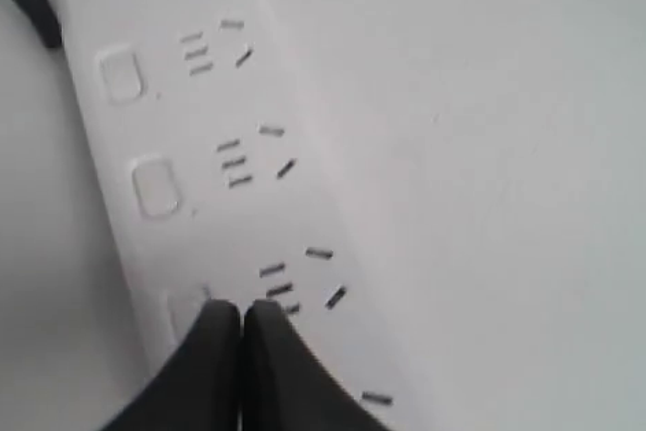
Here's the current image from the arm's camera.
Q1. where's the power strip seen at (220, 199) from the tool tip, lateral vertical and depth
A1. left 4 millimeters, up 3 millimeters, forward 85 millimeters

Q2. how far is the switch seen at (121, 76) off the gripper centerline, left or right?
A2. left 35 millimeters

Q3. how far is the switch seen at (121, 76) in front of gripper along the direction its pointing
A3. 115 millimeters

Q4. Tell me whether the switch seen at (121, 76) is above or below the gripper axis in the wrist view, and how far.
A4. up 34 millimeters

